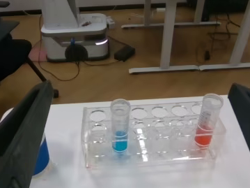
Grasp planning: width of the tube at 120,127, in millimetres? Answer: 29 millimetres
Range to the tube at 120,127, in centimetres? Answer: 35.3 centimetres
